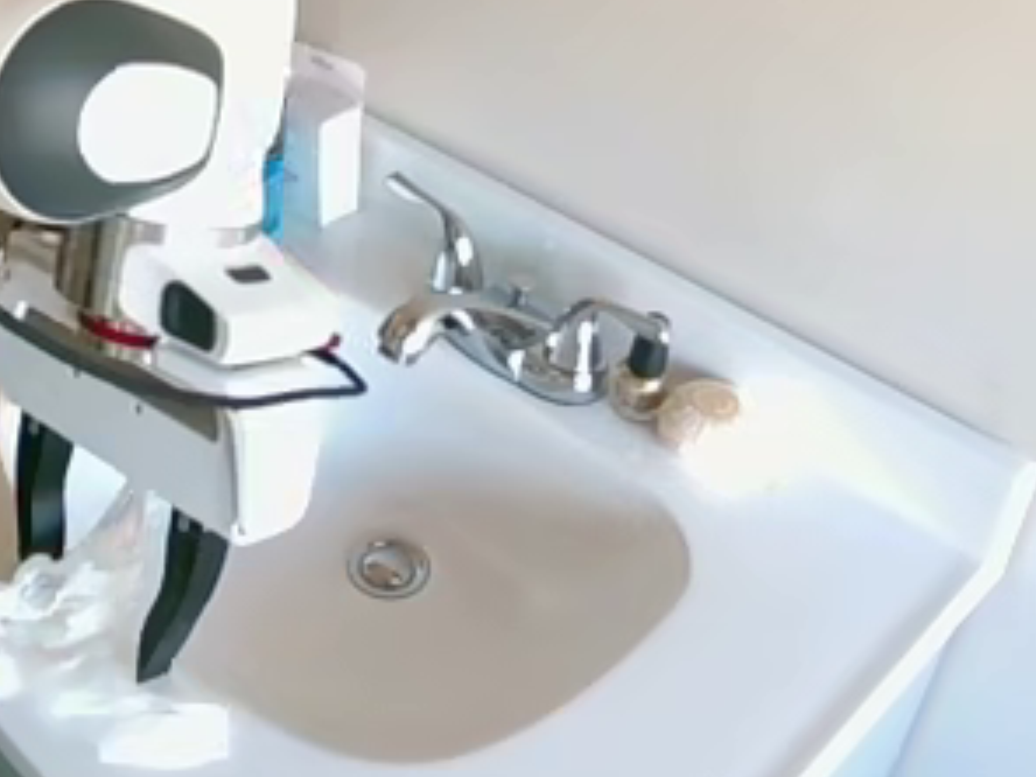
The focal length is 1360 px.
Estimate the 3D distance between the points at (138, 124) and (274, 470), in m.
0.16
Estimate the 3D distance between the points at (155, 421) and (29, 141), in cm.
16.9
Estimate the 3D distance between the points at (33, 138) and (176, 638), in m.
0.27
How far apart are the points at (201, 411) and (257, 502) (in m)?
0.05
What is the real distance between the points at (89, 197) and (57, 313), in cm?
16.2
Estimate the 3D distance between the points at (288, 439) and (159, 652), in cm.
13.5
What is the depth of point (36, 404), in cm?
65.5
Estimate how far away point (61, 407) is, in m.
0.64
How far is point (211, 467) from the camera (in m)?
0.58
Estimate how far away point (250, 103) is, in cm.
56.4
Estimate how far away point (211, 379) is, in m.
0.56
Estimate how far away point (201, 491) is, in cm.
58.1
